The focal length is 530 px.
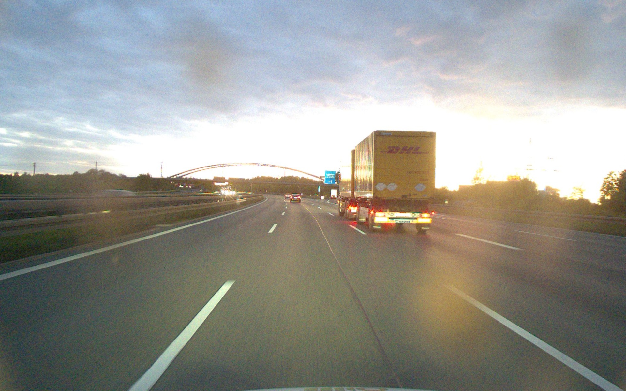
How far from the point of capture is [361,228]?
23151 mm

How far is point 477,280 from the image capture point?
9384mm

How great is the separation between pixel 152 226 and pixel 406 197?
33.0 ft

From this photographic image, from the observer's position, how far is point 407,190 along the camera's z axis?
20130 millimetres

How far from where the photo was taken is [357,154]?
95.0 ft

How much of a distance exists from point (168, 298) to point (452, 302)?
4.05 meters

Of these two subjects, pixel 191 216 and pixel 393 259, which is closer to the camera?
pixel 393 259

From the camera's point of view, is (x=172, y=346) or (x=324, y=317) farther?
(x=324, y=317)

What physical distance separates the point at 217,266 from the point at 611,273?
7.83 meters

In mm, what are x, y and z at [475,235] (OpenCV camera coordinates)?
(5898, 1524, 19712)

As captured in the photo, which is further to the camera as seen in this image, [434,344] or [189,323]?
[189,323]

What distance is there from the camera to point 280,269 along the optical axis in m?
10.5

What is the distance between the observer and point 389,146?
20.1 m

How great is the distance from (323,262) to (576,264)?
18.2ft

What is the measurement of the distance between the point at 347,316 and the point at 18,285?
544 cm

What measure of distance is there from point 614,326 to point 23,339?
6.47 metres

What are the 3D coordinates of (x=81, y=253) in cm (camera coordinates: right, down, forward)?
(-565, 137, 1254)

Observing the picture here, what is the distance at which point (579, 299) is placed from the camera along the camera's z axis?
7.65 meters

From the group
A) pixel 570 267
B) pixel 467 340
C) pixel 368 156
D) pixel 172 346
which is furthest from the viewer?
pixel 368 156

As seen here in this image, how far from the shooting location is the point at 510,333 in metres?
5.78

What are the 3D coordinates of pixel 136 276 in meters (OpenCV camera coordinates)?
(-3.20, 1.42, 9.29)

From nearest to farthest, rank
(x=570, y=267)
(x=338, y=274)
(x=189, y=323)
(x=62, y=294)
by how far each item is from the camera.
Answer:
1. (x=189, y=323)
2. (x=62, y=294)
3. (x=338, y=274)
4. (x=570, y=267)

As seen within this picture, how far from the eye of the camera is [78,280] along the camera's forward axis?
29.3 feet
